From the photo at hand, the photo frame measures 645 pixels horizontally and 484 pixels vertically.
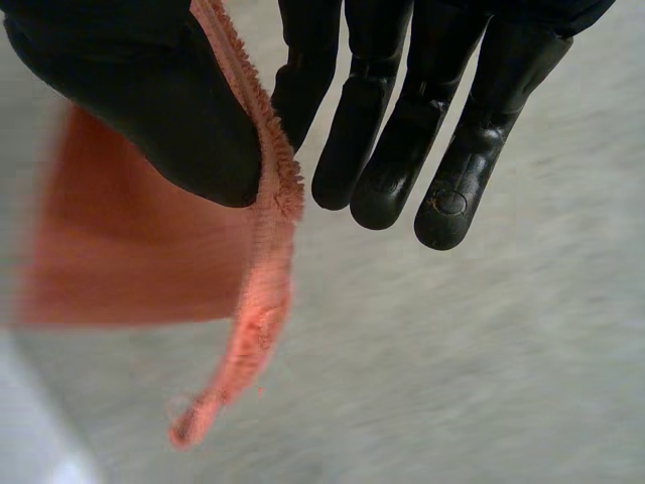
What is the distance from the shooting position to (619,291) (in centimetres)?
67.0

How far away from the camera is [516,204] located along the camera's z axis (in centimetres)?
64.5

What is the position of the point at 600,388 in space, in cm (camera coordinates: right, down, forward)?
(47.8, 25.5, 66.8)

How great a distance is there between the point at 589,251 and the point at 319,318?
1.529ft

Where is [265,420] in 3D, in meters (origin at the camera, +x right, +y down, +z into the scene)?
(-0.081, 0.276, 0.599)

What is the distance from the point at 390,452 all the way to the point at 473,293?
0.929 feet

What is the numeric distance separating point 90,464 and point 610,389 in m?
0.837

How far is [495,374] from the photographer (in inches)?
25.35

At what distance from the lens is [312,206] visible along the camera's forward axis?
1.984 feet

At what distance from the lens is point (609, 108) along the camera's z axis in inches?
26.00

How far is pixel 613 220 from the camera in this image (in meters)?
0.665

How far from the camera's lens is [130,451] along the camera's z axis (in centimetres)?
57.6

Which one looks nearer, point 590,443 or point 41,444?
point 41,444

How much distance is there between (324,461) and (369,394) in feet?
0.405

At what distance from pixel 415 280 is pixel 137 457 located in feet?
1.615

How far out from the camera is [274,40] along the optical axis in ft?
1.945

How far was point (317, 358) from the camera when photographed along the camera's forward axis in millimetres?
608

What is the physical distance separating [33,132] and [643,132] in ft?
3.158

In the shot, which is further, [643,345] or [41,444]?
[643,345]

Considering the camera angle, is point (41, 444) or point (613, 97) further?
point (613, 97)

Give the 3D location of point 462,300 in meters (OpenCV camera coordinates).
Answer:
(0.230, 0.100, 0.636)
